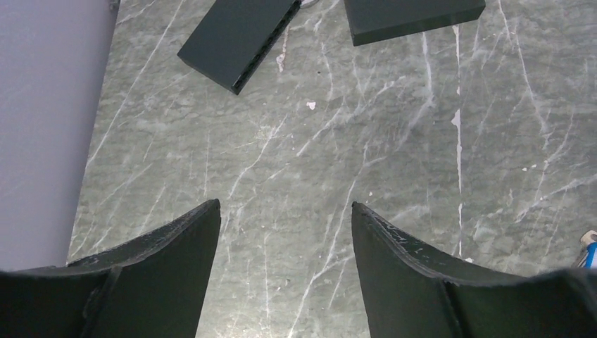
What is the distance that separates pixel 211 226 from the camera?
0.13m

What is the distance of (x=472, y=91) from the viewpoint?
0.37m

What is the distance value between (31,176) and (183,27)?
0.941 feet

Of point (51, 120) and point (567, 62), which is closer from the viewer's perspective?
point (567, 62)

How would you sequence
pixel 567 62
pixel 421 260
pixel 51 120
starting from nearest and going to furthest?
pixel 421 260 → pixel 567 62 → pixel 51 120

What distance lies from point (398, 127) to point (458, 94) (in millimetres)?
82

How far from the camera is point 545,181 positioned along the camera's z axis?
1.098 ft

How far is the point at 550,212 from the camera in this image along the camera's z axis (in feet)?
1.08

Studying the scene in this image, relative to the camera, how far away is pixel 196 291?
11.4cm

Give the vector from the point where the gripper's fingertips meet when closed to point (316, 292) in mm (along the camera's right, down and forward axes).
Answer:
(28, 124, 203)

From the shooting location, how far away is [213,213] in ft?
0.45

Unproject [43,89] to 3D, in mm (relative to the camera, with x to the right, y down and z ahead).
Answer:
(-336, -108, 397)

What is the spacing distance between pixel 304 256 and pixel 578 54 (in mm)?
400

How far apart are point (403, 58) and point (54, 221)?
520 mm

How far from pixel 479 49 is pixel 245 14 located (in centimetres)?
30.6

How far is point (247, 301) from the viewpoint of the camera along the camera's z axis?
0.36m

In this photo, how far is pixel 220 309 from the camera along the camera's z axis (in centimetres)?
36.7

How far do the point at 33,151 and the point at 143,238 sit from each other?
415mm

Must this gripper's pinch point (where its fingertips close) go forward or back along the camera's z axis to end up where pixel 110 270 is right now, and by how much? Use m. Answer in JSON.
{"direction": "back", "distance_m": 0.085}

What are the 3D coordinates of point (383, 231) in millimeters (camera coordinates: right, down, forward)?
(29, 20, 103)

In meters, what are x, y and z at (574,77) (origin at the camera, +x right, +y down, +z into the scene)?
(0.322, -0.108, 0.350)

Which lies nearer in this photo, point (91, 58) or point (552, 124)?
point (552, 124)

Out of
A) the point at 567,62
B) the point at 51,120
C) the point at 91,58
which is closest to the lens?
the point at 567,62

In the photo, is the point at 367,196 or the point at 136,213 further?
the point at 136,213

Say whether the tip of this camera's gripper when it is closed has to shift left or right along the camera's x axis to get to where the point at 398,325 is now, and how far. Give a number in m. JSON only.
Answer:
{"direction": "right", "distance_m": 0.033}

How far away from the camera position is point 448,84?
14.65 inches

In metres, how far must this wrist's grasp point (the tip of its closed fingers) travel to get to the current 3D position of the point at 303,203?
0.23
